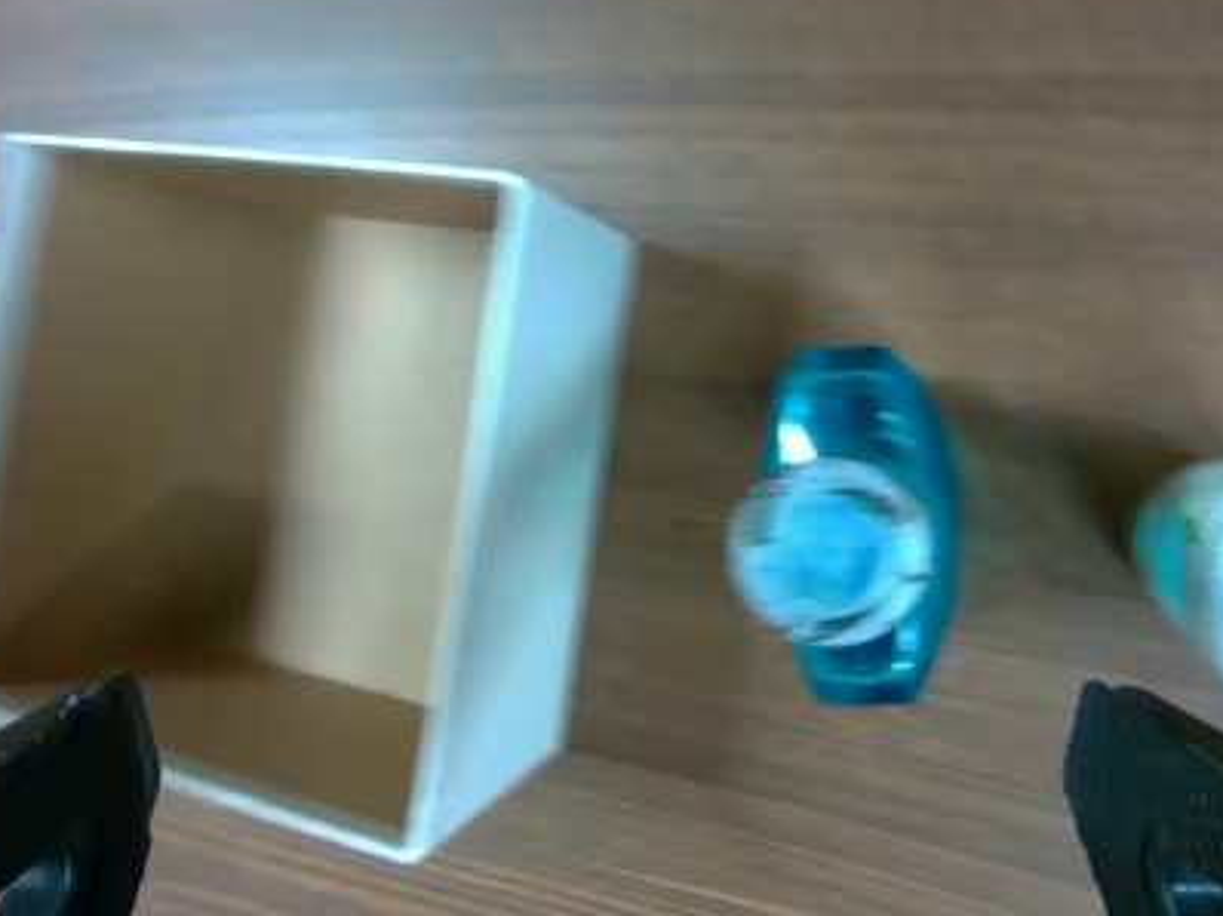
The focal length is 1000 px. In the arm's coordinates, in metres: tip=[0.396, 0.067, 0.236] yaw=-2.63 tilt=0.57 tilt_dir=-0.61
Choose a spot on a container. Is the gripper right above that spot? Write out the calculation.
Container: pixel (287, 382)
Going straight down, the gripper lands at: (757, 603)
Error right in the picture ≈ -0.218 m
Error up in the picture ≈ 0.049 m
Picture right, in the arm's axes = (cos(yaw), sin(yaw)) = (cos(-2.63), sin(-2.63)) = (-0.872, -0.490)
Picture up, in the arm's axes = (-sin(yaw), cos(yaw)) = (0.490, -0.872)
Move = error right · picture right + error up · picture up = -0.218 · (-0.872, -0.490) + 0.049 · (0.490, -0.872) = (0.214, 0.064) m
Target = tip + move = (0.396, 0.067) + (0.214, 0.064) = (0.610, 0.131) m
Length of the move = √(0.214² + 0.064²) = 0.223 m
Lined up (within 0.02 m)? 0.223 ≥ 0.02, so no
